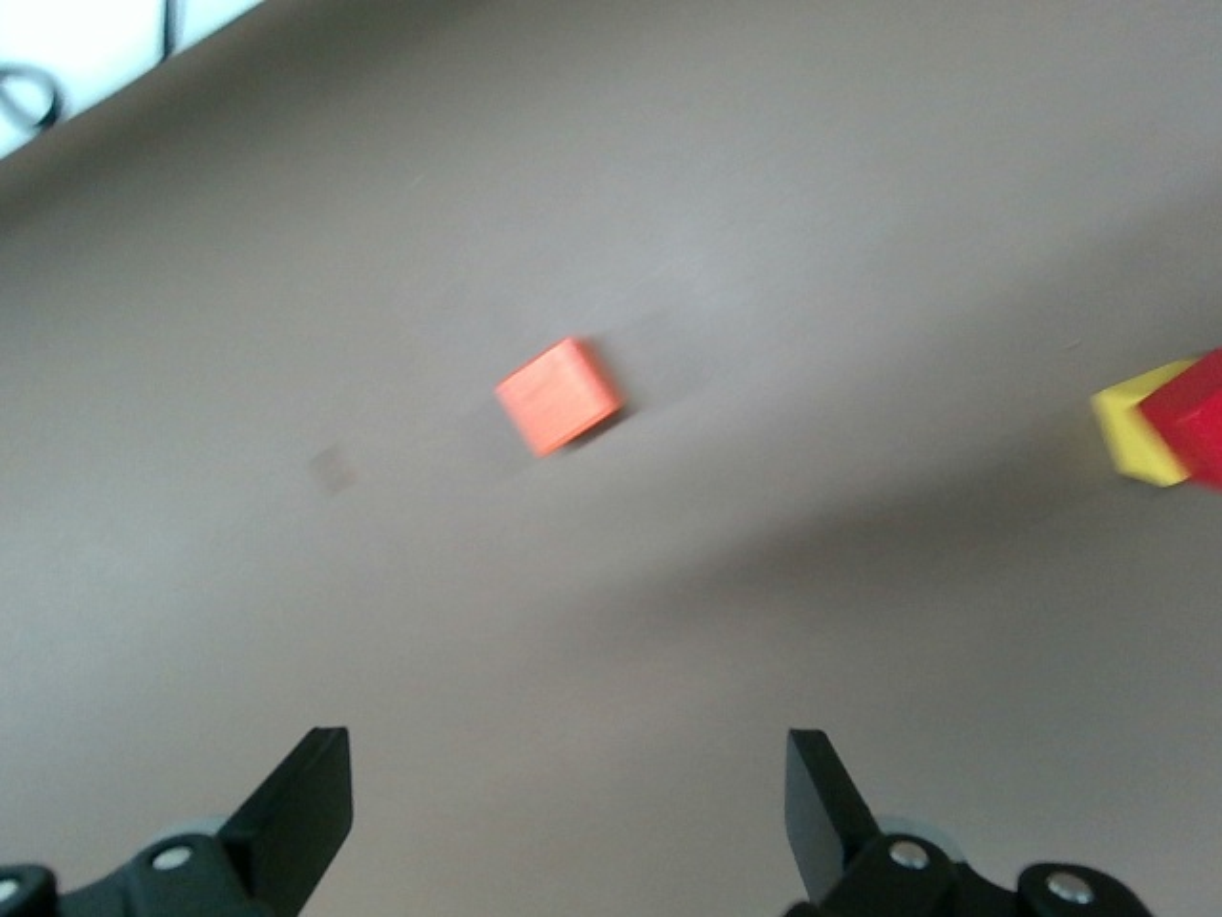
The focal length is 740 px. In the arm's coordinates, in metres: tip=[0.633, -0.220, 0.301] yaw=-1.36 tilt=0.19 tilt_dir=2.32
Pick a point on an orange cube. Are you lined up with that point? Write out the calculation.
Orange cube: at (558, 394)
Spot straight below the gripper: (680, 475)
Offset right in the image ≈ -0.065 m
Offset up in the image ≈ 0.055 m
Image right, in the arm's axes = (cos(yaw), sin(yaw)) = (cos(-1.36), sin(-1.36)) = (0.209, -0.978)
Image up, in the arm's axes = (-sin(yaw), cos(yaw)) = (0.978, 0.209)
Move = offset right × image right + offset up × image up = -0.065 × (0.209, -0.978) + 0.055 × (0.978, 0.209) = (0.040, 0.075) m
Target = tip + move = (0.633, -0.220) + (0.040, 0.075) = (0.673, -0.145) m
Length of the move = √(0.040² + 0.075²) = 0.085 m
Lined up (within 0.02 m)? 0.085 ≥ 0.02, so no
